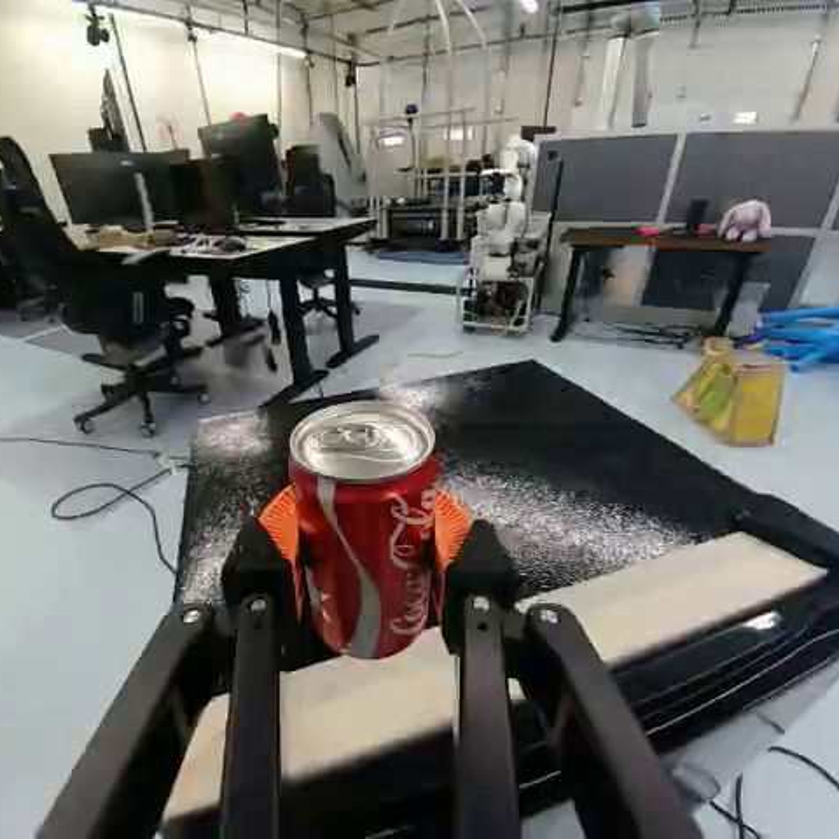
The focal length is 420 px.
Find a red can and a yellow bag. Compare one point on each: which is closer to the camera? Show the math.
Red can: pixel (334, 441), depth ≈ 16.2 cm
Yellow bag: pixel (733, 394), depth ≈ 176.3 cm
Comparison: 16.2 < 176.3
Answer: red can
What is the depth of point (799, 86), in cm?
492.2
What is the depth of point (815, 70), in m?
4.755
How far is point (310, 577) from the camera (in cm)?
17.6
